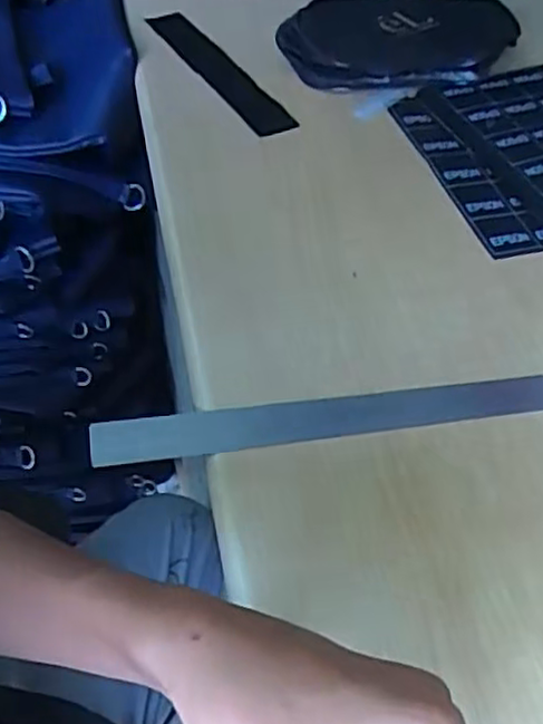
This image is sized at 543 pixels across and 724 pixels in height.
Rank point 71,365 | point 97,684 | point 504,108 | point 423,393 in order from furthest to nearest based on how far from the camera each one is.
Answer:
point 71,365, point 504,108, point 97,684, point 423,393

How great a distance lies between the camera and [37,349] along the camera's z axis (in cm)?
83.8

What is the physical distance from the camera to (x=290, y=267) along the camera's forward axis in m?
0.52

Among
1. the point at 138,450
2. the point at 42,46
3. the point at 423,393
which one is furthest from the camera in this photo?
the point at 42,46

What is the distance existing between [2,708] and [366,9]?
0.69 metres

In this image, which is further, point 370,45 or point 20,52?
point 20,52

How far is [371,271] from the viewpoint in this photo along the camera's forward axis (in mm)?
529

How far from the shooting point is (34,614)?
11.86 inches

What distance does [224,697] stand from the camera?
0.23 metres

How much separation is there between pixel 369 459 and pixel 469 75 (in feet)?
1.37

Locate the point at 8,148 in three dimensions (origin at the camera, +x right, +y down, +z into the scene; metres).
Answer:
(-0.240, -0.194, 0.674)

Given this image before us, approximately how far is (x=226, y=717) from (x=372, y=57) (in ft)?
1.94

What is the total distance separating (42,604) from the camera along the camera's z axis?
29.4cm

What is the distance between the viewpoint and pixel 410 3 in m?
0.74

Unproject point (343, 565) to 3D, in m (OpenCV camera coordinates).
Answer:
(0.039, 0.109, 0.398)

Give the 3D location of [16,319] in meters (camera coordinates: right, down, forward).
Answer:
(-0.260, -0.043, 0.752)

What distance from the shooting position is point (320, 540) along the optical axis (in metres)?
0.41

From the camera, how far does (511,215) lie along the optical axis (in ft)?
1.91

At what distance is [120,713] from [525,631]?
1.162 feet

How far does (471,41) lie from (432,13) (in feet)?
0.23

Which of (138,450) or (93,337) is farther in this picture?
(93,337)

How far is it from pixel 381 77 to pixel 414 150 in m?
0.10

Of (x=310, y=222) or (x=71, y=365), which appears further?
(x=71, y=365)
